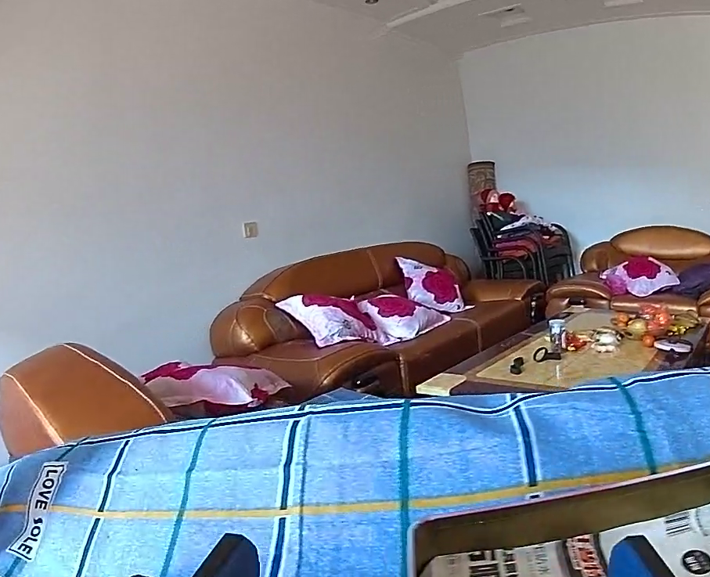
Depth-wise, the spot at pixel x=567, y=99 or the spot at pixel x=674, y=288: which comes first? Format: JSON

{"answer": "spot at pixel x=674, y=288"}

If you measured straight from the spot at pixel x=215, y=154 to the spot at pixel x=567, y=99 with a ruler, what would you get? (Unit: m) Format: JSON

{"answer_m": 3.02}

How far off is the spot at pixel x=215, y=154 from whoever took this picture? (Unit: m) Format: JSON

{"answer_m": 2.62}

